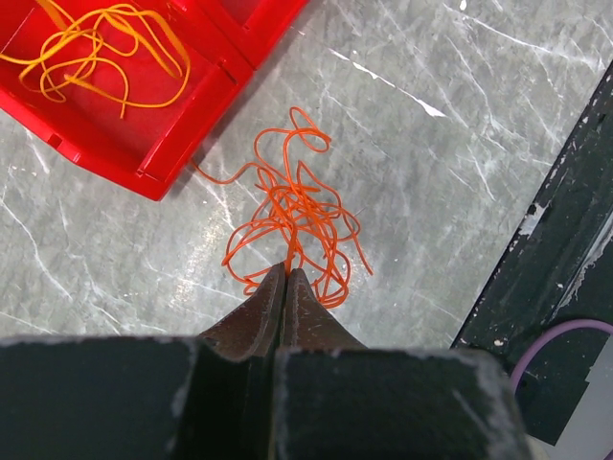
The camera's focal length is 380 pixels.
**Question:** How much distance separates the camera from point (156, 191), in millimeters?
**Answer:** around 270 millimeters

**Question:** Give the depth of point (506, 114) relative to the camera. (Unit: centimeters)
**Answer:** around 31.2 centimeters

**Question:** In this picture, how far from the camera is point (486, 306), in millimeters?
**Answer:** around 324 millimeters

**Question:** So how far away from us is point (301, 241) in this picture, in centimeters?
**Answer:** around 31.3 centimeters

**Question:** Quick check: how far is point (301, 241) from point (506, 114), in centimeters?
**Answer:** around 20.3 centimeters

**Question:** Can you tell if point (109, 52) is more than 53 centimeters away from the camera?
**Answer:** nope

